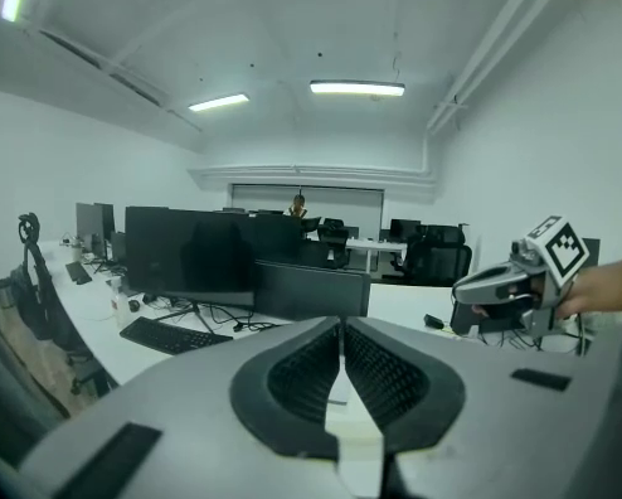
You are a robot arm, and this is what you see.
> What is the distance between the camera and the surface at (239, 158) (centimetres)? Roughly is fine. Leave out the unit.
393
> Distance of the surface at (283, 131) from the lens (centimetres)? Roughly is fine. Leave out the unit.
353
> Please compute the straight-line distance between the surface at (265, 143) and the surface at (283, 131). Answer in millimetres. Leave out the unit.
488
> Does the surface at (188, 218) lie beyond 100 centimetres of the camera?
No.
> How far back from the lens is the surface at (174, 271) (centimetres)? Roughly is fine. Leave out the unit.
73
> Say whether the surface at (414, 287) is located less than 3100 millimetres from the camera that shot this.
Yes.
